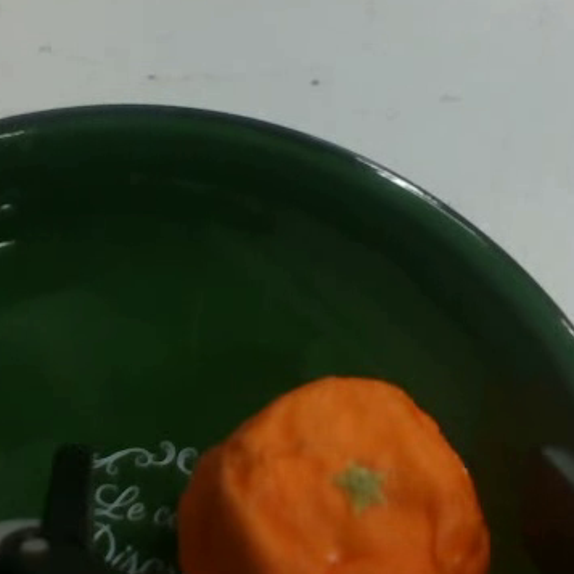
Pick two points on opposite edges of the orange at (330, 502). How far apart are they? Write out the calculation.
Physical span ≈ 6.2 cm
Opposite edges: (177, 513), (477, 493)
Apparent span = √((477 - 177)² + (513 - 493)²) = 301 px
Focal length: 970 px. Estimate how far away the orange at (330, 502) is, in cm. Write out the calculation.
Depth = focal length · physical span / apparent span = 970 · 6.2 / 301 = 20.0 cm
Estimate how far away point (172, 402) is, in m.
0.241
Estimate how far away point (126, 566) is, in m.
0.224
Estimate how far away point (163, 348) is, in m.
0.246
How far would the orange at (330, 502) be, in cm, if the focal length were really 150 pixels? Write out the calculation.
Depth = focal length · physical span / apparent span = 150 · 6.2 / 301 = 3.1 cm
